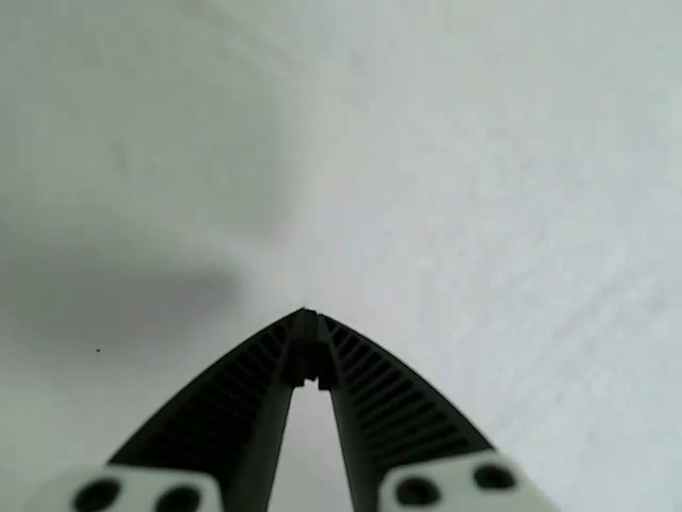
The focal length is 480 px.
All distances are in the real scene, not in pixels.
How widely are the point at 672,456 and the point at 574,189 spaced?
0.124m

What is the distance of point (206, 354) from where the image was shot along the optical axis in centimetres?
15.8

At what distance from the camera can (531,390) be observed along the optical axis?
16.8 cm

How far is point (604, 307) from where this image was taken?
153 millimetres

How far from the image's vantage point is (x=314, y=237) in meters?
0.140

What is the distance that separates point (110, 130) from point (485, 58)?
9.8 cm

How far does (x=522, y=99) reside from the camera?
0.125 metres

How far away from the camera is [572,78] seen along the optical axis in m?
0.122

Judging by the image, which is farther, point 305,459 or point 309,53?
point 305,459

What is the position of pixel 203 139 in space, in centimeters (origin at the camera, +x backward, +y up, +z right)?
(-12.7, 3.1, -3.6)

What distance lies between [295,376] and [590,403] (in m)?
0.115

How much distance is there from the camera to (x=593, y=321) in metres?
0.155

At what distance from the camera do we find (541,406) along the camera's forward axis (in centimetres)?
17.1

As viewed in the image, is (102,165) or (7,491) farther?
(7,491)

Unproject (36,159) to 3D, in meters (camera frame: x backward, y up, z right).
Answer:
(-0.129, 0.026, -0.081)

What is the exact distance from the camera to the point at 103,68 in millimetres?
119

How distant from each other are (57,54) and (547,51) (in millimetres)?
120

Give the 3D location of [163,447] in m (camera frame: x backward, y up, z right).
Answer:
(-0.082, -0.033, -0.030)

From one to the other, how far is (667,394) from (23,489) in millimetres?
241

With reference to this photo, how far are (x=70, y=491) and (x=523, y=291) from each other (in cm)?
12.7
